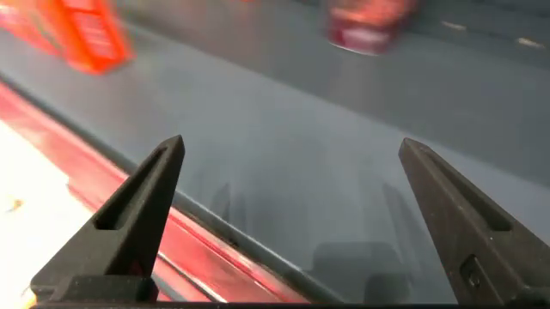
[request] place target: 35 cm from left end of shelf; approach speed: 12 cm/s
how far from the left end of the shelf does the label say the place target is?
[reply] the label puts the place target 35 cm from the left end of the shelf.
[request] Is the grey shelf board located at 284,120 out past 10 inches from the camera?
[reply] nope
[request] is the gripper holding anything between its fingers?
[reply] no, nothing
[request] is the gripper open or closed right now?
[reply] it's open
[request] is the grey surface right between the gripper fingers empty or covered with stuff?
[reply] the grey surface between the fingers is empty.
